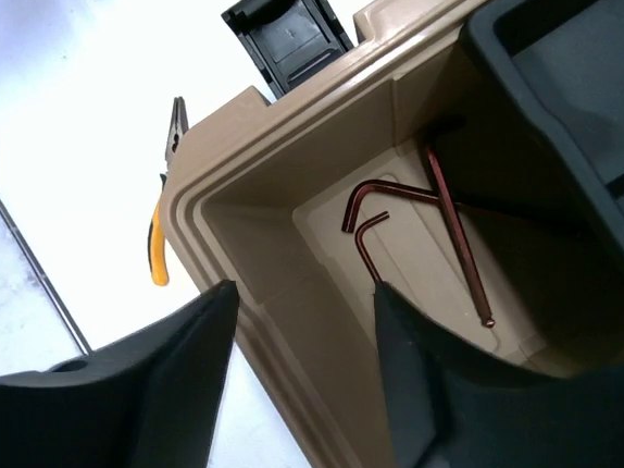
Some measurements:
the spot at 348,319 range from camera:
32 centimetres
estimated depth of the spot at 409,418:
10 centimetres
measured depth of the spot at 340,58:
18 centimetres
the spot at 291,269 to the spot at 272,280 dist:
4 centimetres
lens-to-spot at 186,200 distance:
19 centimetres
more distant of the spot at 291,269 / the spot at 422,463:
The spot at 291,269
Euclidean the spot at 409,418–the spot at 186,200:
14 centimetres
